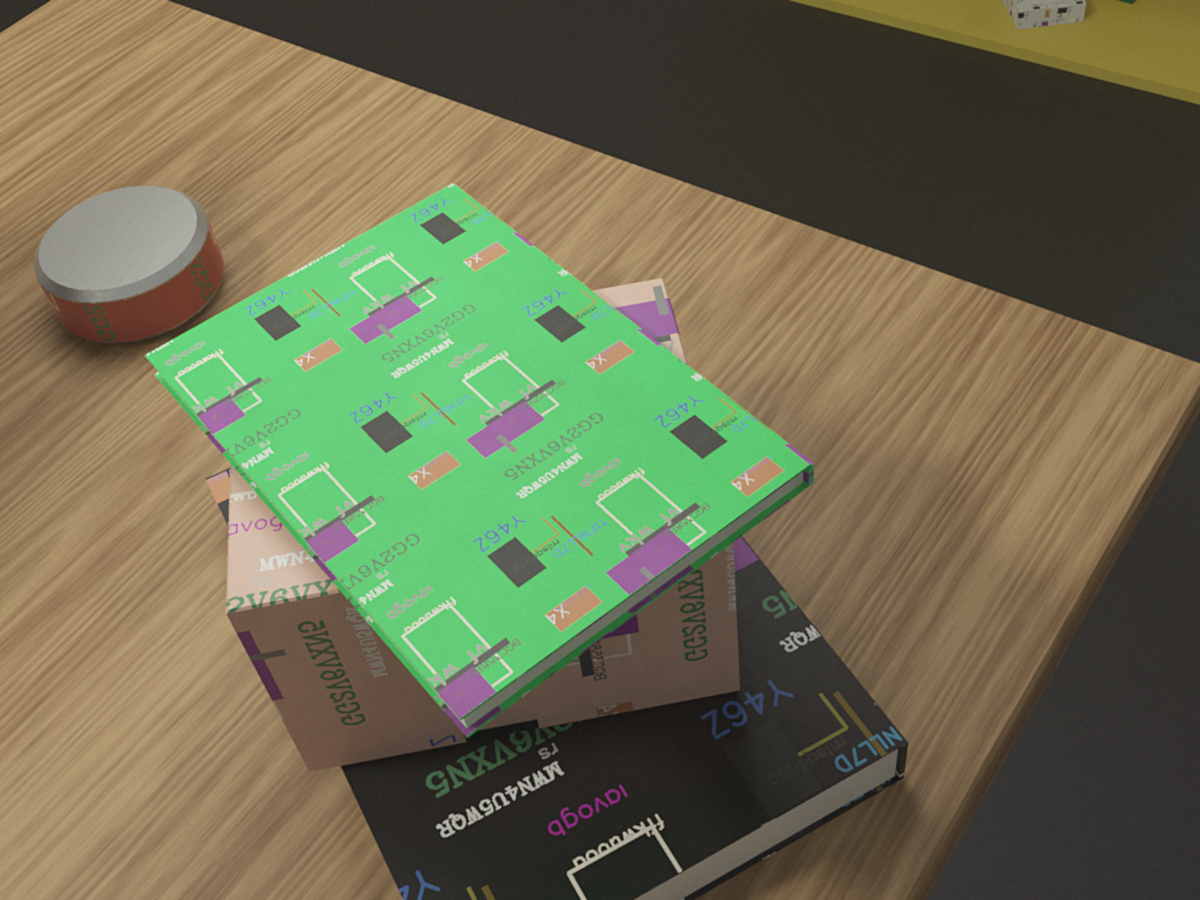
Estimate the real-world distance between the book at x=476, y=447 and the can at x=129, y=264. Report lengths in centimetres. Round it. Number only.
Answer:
31
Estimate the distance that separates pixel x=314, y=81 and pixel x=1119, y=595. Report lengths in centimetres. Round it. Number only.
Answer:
83
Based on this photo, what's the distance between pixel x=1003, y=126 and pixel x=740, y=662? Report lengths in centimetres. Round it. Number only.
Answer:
135
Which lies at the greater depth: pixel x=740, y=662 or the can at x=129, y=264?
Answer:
can at x=129, y=264
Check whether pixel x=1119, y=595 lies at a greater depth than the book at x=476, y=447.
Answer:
Yes.
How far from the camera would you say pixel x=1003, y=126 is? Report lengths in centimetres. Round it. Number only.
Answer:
168
